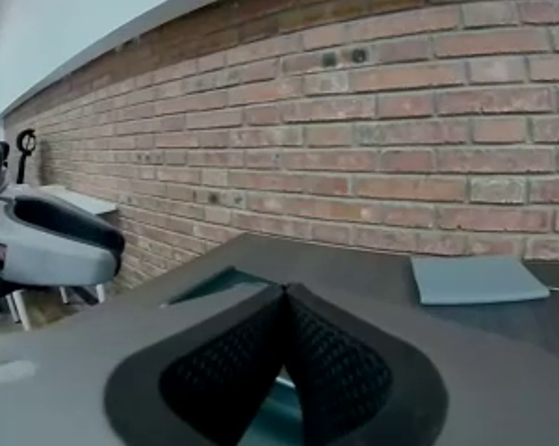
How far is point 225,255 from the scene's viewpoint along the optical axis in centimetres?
67.2

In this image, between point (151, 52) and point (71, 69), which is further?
point (71, 69)

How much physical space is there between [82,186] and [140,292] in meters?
1.235

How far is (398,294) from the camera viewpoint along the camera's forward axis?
471 millimetres

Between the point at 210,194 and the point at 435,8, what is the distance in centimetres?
76.3

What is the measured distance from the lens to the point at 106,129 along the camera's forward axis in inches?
43.60

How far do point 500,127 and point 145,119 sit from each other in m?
1.077

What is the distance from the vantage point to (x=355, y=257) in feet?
2.026

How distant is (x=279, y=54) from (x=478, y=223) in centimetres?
59.4

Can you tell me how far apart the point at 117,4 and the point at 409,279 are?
46.03 inches

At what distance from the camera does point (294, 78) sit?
0.604m

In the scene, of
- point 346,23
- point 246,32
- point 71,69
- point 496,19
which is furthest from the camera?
point 71,69

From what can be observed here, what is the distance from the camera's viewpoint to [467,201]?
503 millimetres

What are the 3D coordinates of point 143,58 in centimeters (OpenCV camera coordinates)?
(-52.1, -58.8, 86.6)

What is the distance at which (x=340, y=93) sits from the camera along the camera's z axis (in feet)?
1.842

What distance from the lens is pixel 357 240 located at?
25.54 inches

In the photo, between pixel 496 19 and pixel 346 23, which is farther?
pixel 346 23

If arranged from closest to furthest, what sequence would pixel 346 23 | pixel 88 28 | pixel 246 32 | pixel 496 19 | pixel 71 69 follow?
pixel 496 19
pixel 346 23
pixel 246 32
pixel 88 28
pixel 71 69

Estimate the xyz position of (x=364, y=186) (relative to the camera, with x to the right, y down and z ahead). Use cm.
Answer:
(18.8, -7.5, 60.0)

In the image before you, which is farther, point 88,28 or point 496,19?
point 88,28

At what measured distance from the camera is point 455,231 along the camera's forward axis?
1.746 feet

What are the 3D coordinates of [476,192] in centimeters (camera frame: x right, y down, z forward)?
(38.9, -4.3, 48.8)

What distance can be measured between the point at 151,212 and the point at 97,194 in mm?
491
